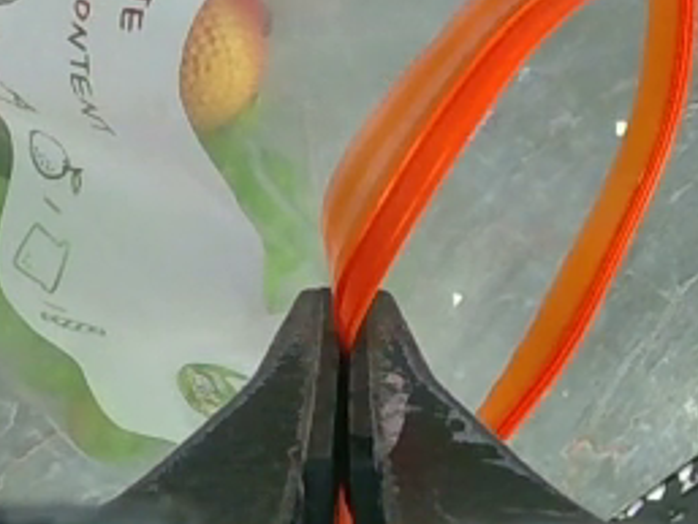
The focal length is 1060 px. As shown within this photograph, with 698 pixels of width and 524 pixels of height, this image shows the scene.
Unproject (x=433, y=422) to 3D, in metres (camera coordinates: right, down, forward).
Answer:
(0.008, 0.014, 0.097)

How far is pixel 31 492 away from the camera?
0.357m

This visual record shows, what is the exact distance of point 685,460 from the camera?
0.465m

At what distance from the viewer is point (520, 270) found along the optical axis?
41.6cm

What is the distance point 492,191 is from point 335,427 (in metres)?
0.311

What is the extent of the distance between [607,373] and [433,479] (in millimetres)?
371

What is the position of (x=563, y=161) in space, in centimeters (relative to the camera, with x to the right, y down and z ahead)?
(8.4, -4.0, 41.4)

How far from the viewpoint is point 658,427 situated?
45.6 cm

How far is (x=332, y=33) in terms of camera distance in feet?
1.199

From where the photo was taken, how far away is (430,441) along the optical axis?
0.303ft

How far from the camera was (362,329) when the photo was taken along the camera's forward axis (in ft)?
0.414

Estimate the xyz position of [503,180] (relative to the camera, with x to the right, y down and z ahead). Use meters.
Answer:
(0.059, -0.032, 0.406)

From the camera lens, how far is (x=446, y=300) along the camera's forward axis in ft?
1.328

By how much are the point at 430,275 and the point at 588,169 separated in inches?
3.11

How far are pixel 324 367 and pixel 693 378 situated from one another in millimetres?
379

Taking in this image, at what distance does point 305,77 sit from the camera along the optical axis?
0.362 meters
